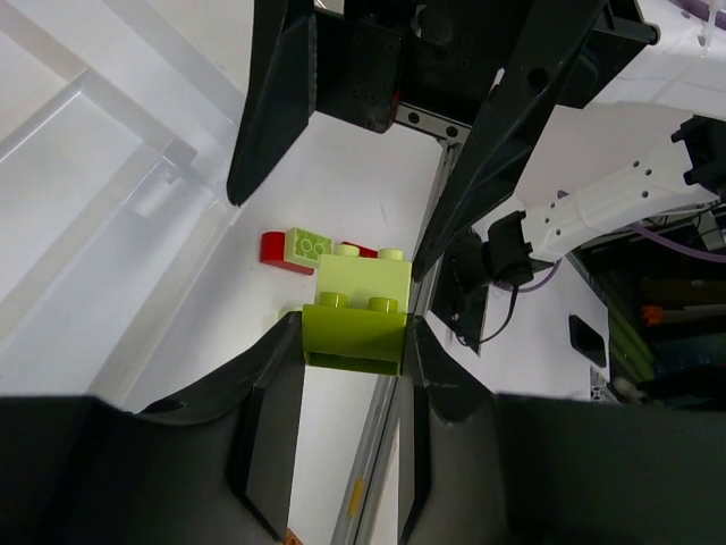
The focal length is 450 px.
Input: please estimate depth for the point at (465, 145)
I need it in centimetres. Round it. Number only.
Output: 16
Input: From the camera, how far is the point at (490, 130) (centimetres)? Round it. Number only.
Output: 16
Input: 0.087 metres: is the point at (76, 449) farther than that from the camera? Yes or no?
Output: no
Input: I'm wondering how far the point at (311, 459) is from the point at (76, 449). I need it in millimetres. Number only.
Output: 431
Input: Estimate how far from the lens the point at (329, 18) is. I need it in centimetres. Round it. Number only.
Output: 19
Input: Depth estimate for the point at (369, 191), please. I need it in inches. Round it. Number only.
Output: 24
